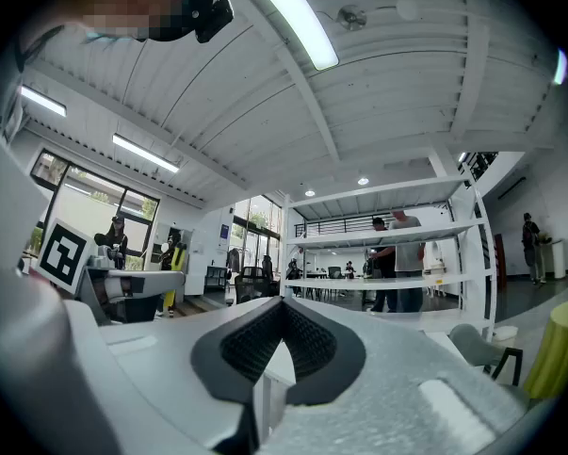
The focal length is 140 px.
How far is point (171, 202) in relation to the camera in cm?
319.9

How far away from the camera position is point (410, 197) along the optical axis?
3.926 ft

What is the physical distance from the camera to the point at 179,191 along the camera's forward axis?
10.700 feet

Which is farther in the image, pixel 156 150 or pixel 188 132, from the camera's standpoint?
pixel 156 150

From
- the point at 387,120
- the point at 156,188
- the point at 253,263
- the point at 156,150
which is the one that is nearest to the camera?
the point at 387,120

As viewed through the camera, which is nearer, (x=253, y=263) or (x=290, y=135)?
(x=290, y=135)

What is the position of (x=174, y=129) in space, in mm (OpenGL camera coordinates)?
(-1573, 1431, -1525)

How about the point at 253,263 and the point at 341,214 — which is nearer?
the point at 341,214

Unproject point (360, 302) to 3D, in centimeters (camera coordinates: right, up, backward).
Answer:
(180.9, -177.3, -292.5)

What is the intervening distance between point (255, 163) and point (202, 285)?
10.701ft

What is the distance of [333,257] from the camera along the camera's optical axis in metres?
6.965

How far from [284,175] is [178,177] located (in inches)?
95.24

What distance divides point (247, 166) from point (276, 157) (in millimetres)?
579

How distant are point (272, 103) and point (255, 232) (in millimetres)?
4721

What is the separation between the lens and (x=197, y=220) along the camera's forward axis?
3.750m

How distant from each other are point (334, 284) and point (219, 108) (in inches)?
89.27

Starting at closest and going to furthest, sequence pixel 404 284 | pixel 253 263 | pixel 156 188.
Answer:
pixel 404 284, pixel 156 188, pixel 253 263

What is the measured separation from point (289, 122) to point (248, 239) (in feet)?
14.475

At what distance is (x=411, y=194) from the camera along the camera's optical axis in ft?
3.766

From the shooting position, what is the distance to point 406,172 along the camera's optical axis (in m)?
3.616

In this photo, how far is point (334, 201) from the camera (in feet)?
4.718

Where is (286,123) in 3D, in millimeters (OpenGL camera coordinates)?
(40, 1305, -1579)

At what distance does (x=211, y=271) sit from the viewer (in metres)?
3.881
